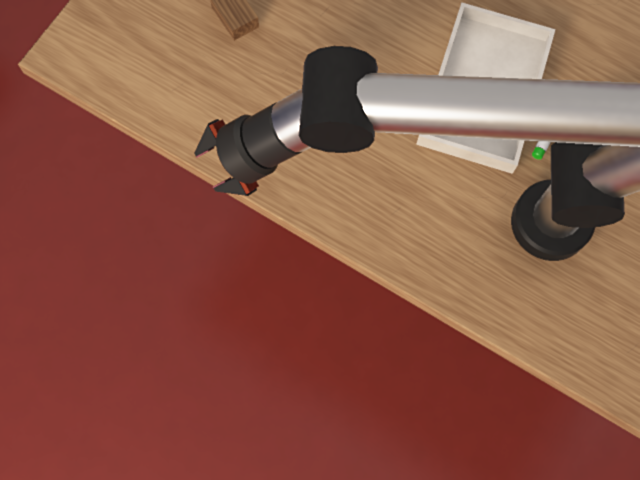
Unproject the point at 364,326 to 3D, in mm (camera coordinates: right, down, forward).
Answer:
(105, 204, 1963)

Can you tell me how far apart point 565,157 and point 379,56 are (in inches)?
13.85

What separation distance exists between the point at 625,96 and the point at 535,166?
350mm

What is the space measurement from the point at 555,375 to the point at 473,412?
2.882 ft

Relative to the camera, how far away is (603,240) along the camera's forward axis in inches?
43.80

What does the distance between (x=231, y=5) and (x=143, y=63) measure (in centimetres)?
15.0

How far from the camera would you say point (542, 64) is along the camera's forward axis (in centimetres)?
115.7

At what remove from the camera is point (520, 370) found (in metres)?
1.936

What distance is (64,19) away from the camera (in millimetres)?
1203

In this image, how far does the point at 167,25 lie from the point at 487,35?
0.461 meters

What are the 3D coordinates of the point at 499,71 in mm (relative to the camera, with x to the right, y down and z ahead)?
(254, -239, 1182)

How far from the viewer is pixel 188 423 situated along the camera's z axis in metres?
1.894

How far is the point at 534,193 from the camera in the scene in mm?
1094

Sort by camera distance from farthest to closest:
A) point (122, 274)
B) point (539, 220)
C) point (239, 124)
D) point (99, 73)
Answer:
point (122, 274), point (99, 73), point (539, 220), point (239, 124)

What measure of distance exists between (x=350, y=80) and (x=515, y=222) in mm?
354

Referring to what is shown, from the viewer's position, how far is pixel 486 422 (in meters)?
1.901

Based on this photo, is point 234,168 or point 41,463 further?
point 41,463

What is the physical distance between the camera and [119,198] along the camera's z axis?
80.76 inches

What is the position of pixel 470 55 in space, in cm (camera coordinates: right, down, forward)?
(21.5, -26.3, 118.9)

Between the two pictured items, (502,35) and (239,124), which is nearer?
(239,124)

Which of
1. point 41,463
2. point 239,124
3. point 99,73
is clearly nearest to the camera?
point 239,124

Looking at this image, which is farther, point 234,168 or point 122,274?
point 122,274

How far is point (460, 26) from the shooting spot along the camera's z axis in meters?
1.202
